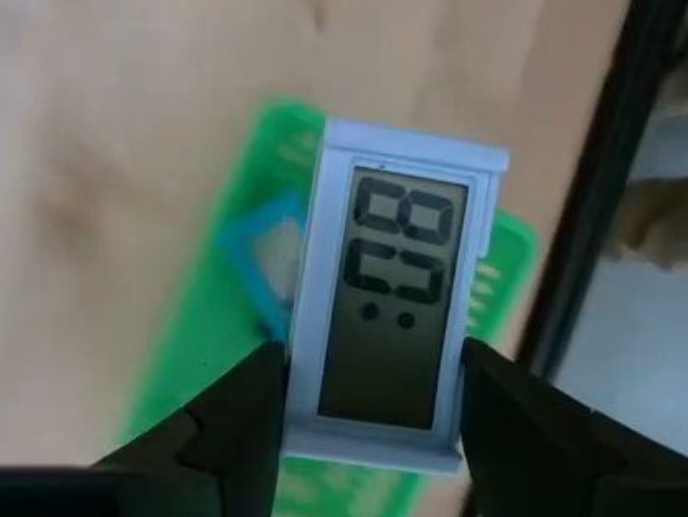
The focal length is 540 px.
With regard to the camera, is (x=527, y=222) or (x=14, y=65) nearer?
(x=14, y=65)

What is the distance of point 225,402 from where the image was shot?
2.94 inches

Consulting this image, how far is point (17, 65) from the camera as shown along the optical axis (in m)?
0.183

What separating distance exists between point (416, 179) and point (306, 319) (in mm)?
32

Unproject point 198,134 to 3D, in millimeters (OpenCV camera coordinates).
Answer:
(-58, -49, 211)

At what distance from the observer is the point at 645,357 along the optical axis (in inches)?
40.01

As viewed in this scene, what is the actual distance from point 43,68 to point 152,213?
0.209 feet

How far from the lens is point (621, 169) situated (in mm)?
288

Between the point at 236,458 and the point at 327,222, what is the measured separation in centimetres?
4.7

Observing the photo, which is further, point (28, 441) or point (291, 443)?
point (28, 441)

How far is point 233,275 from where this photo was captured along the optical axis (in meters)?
0.225

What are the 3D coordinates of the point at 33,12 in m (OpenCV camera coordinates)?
(-0.109, -0.086, 0.182)

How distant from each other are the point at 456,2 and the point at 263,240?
13.6cm

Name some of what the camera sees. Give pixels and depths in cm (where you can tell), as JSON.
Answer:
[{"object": "small light-blue digital clock", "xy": [391, 301], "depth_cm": 9.7}, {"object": "green mesh basket", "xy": [197, 357]}]

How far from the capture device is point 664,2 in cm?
27.4

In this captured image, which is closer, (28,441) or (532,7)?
(28,441)

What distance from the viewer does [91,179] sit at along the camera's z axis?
199 millimetres

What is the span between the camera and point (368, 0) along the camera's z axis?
226 millimetres
